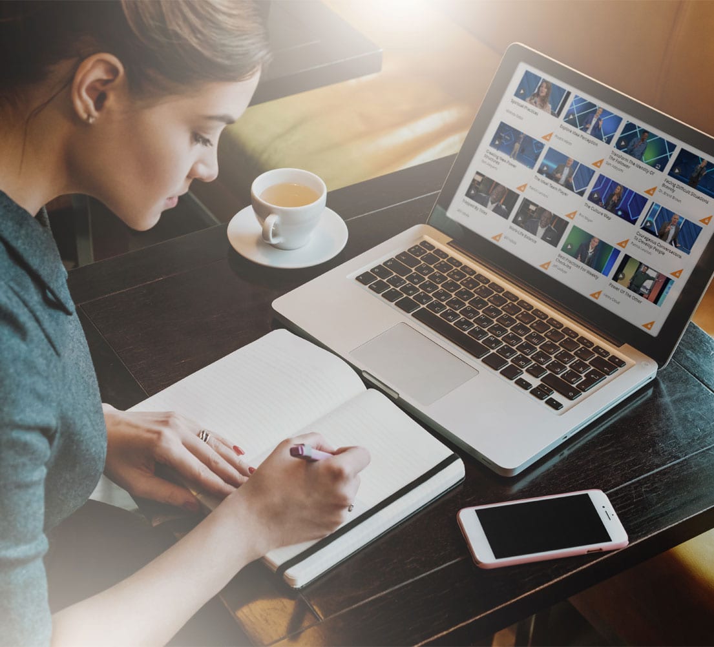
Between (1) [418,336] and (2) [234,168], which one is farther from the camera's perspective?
(2) [234,168]

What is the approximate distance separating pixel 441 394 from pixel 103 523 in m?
0.39

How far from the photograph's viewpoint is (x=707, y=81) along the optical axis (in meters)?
1.30

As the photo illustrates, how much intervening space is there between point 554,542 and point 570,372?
8.8 inches

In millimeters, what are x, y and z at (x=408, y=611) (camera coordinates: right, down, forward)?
(43, 242, 641)

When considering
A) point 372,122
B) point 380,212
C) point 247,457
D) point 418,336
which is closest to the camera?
point 247,457

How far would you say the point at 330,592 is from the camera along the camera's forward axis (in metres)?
0.65

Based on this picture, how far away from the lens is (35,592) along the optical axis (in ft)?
1.81

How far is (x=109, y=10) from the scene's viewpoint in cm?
52

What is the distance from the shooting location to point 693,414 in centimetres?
83

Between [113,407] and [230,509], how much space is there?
21 cm

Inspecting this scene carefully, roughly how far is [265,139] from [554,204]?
894mm

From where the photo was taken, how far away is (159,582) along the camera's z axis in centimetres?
64

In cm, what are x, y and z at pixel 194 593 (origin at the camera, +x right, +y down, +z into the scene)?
(-13, 22, 63)

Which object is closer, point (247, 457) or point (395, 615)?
point (395, 615)

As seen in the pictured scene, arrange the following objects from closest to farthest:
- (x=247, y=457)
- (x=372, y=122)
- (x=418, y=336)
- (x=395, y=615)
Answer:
1. (x=395, y=615)
2. (x=247, y=457)
3. (x=418, y=336)
4. (x=372, y=122)

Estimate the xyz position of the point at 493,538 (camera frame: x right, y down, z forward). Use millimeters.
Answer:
(124, 195, 690)

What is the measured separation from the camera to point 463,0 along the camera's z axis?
181 centimetres

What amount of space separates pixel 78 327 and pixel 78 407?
103 mm

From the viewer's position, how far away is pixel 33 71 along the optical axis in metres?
0.52

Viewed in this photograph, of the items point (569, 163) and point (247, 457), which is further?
point (569, 163)

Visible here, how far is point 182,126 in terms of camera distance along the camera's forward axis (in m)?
0.61

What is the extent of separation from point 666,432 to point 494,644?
1.84 ft
